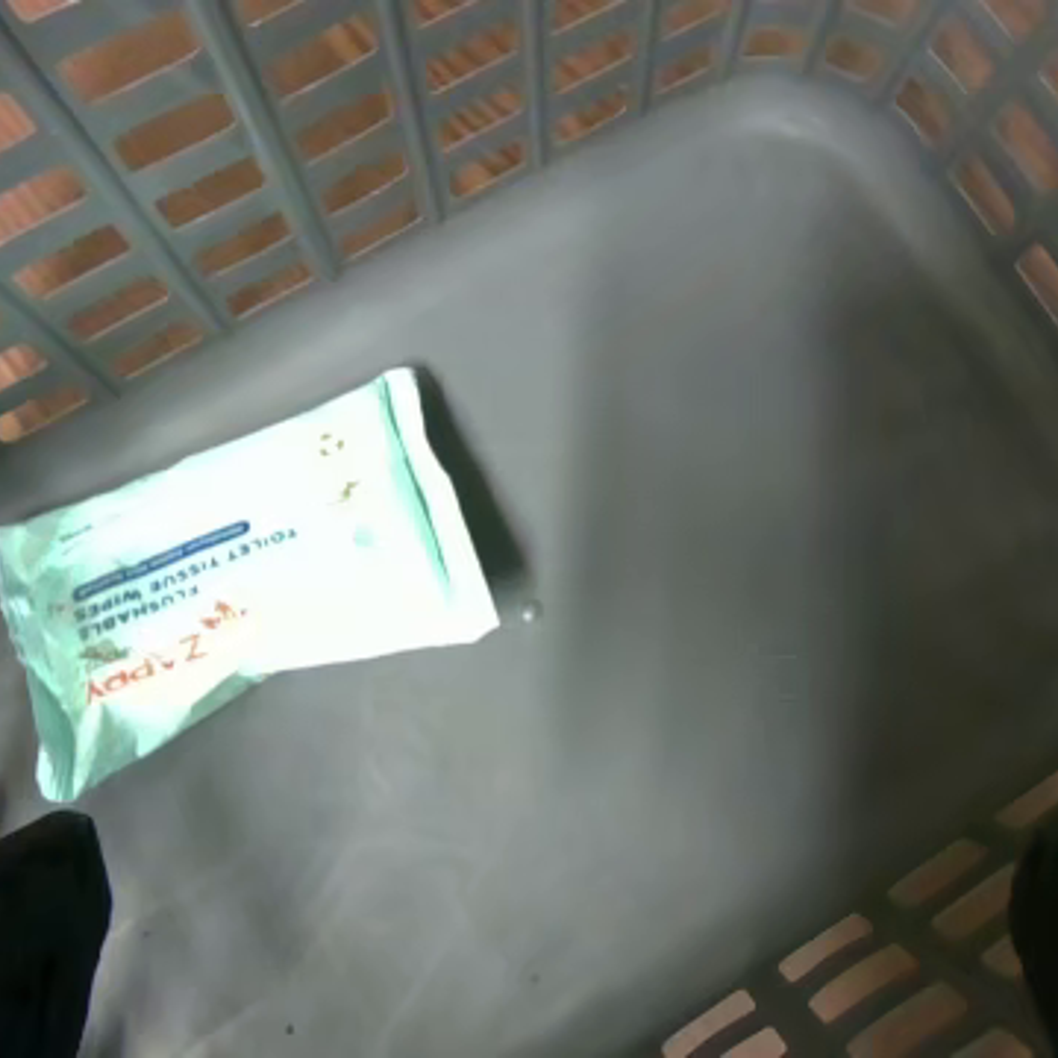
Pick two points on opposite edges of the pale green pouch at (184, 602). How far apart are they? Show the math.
Real size ≈ 12.2 cm
Opposite edges: (24, 666), (454, 497)
Size in pixels = √((454 - 24)² + (666 - 497)²) = 462 px
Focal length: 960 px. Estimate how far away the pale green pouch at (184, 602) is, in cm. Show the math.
Depth = focal length · real size / size in pixels = 960 · 12.2 / 462 = 25.4 cm
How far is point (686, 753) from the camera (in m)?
0.275
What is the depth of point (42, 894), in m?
0.089
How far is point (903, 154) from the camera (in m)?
0.294
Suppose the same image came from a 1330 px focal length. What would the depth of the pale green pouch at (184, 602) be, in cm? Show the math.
Depth = focal length · real size / size in pixels = 1330 · 12.2 / 462 = 35.1 cm
